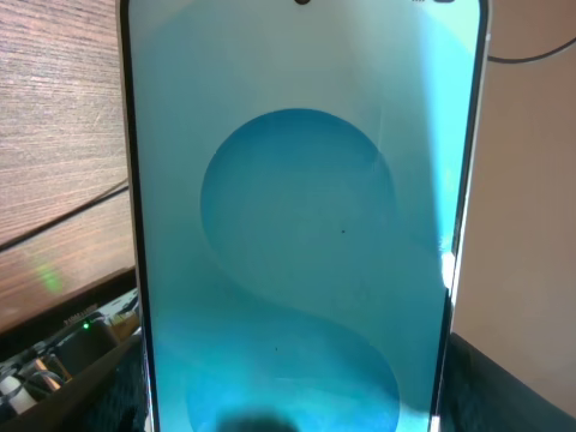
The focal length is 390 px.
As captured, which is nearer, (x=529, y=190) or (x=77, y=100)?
(x=77, y=100)

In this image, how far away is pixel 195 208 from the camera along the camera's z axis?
8.4 centimetres

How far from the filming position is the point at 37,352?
422mm

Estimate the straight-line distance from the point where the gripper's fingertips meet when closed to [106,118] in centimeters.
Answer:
20.7

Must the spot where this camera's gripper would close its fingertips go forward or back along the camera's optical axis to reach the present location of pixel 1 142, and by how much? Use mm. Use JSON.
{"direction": "forward", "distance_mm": 103}

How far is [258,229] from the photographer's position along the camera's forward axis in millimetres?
85

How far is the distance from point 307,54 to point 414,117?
0.98 inches

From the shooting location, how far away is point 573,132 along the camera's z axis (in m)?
0.641

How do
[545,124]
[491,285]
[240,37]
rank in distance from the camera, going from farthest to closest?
[491,285] > [545,124] > [240,37]

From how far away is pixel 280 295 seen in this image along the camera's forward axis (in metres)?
0.089

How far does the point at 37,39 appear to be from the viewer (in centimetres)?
16.6

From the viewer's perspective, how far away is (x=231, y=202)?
8.4 centimetres

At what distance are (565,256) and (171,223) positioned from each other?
2.698 feet

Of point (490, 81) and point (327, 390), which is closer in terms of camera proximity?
point (327, 390)

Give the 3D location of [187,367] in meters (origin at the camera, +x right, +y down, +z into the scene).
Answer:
(-0.024, 0.036, 0.092)

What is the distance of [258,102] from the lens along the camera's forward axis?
0.079 metres

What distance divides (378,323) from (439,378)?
0.017 meters

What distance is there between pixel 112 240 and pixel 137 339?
0.353 meters

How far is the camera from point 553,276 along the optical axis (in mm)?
721

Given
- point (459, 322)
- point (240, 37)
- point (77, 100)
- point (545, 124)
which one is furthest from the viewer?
point (459, 322)

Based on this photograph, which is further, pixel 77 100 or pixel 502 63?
pixel 502 63

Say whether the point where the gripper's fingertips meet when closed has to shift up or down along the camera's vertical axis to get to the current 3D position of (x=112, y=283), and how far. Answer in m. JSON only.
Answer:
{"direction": "down", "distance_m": 0.055}

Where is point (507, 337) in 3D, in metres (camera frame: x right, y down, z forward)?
(0.453, 0.252, 0.791)

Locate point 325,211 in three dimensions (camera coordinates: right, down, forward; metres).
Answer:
(0.008, -0.001, 0.084)

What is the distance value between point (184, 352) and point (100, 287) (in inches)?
18.13

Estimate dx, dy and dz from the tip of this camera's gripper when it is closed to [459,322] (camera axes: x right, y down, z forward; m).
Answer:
(0.366, 0.193, 0.728)
